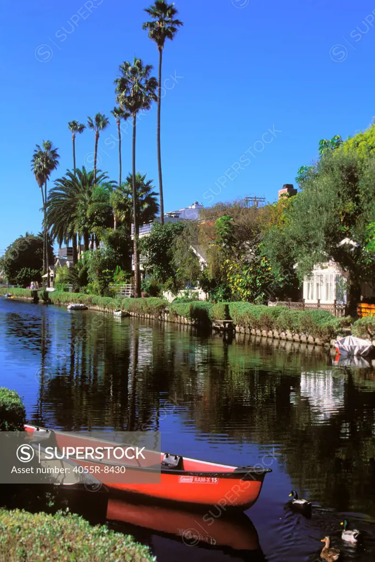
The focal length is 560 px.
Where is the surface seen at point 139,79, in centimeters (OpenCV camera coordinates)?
(-512, -2157, 6038)

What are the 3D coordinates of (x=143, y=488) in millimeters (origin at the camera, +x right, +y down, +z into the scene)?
(-734, 3421, 9297)

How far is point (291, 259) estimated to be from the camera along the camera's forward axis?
43.9m

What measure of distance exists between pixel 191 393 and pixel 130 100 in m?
46.9

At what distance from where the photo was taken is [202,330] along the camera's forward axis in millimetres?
45781

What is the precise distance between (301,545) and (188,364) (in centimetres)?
1853

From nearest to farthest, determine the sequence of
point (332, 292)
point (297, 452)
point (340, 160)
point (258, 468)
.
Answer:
point (258, 468) → point (297, 452) → point (340, 160) → point (332, 292)

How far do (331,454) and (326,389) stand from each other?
7711 millimetres

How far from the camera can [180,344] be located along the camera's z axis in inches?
1385

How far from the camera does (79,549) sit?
213 inches

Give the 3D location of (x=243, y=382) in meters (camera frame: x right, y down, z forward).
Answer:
(2.20, 3.97, 22.09)

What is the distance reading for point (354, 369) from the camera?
83.5 ft

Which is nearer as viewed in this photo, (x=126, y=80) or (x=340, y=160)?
(x=340, y=160)

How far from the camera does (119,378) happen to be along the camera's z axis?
22484 millimetres

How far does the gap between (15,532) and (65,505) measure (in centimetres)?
415

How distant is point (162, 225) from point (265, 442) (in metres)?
50.9

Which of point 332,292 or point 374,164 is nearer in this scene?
point 374,164

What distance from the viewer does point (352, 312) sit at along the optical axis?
125 ft

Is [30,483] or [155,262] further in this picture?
[155,262]

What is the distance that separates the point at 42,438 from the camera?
10094 mm

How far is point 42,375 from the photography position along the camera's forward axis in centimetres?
2284

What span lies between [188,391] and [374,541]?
12.0 metres

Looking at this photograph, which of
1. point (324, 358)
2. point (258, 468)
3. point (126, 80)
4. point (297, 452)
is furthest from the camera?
point (126, 80)
